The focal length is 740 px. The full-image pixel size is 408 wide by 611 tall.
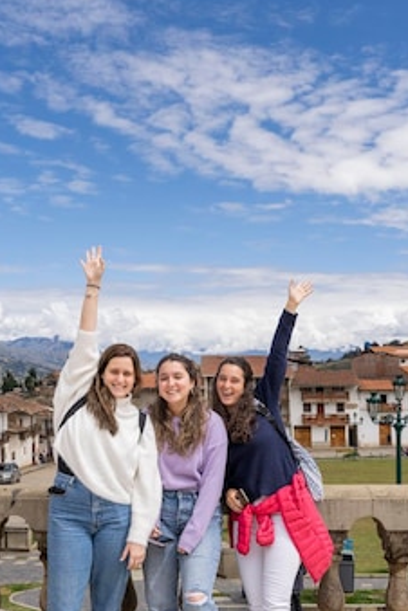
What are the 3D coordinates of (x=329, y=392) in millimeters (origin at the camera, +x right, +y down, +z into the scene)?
(12605, 8926, 74149)

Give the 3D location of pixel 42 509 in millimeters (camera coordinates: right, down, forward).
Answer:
(-1017, 1294, 4545)

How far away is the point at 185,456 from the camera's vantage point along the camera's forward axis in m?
4.09

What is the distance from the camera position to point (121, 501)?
4045 mm

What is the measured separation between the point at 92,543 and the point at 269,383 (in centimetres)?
137

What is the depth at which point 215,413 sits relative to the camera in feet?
13.9

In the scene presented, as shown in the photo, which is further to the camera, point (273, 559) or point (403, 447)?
point (403, 447)

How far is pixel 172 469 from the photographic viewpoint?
4.13 m

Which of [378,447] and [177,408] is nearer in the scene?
[177,408]

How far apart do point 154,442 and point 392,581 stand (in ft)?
6.50

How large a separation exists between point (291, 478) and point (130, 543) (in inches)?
38.7

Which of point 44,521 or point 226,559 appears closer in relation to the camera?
point 44,521

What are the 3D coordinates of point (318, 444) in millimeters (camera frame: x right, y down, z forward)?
(11616, 14307, 74438)

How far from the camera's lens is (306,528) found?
4.12 m

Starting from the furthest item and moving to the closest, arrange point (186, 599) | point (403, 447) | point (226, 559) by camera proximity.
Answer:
point (403, 447) > point (226, 559) > point (186, 599)

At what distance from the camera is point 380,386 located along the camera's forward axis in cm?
7463

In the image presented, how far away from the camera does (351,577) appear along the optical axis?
13.6 m

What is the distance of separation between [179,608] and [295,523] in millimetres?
1075

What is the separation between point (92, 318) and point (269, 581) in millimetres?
1799

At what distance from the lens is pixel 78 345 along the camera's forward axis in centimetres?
421

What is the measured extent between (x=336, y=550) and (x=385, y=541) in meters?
0.33

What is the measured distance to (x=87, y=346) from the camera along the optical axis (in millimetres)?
4164

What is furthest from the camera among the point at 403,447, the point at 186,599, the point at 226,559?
the point at 403,447
